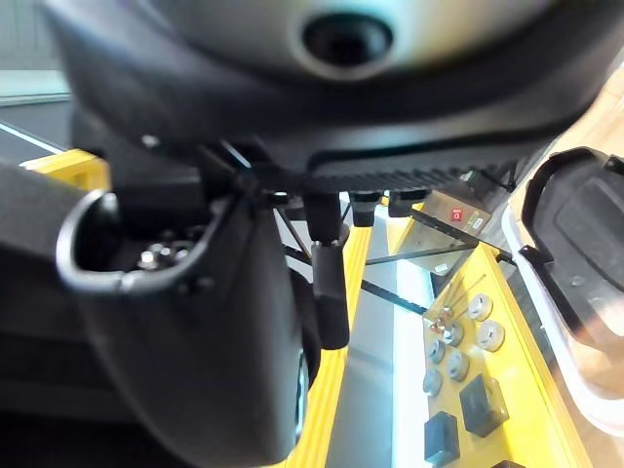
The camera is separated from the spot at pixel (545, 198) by 40 cm.
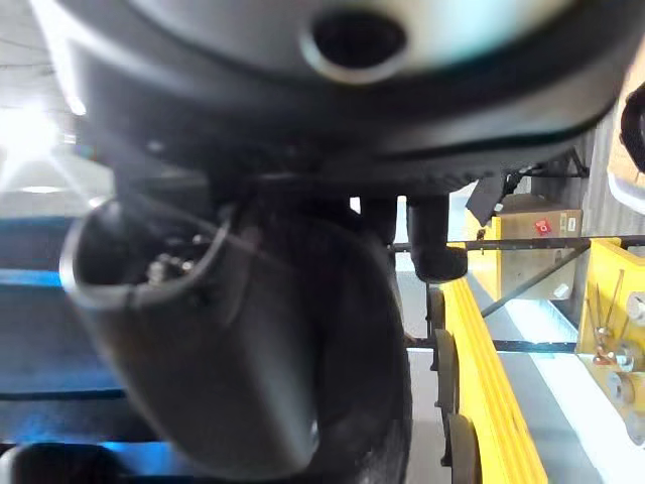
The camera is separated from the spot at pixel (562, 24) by 4 cm.
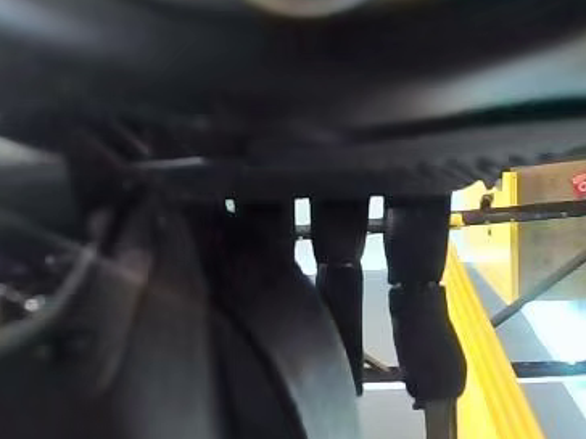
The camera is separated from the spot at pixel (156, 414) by 6 cm.
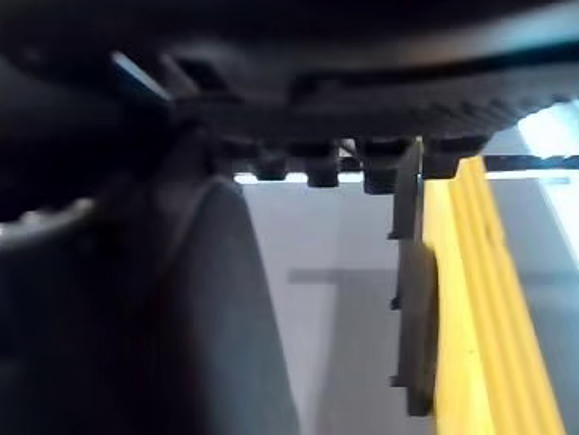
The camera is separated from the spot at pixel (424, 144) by 12 cm.
